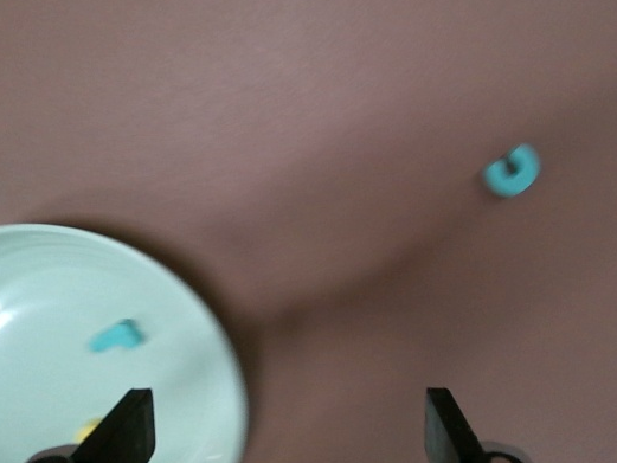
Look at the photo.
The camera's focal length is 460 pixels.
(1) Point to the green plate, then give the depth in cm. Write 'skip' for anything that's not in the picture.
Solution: (31, 290), 25 centimetres
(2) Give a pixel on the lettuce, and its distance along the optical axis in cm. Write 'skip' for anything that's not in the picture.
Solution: skip
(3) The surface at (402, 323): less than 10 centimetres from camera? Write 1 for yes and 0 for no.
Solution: 0
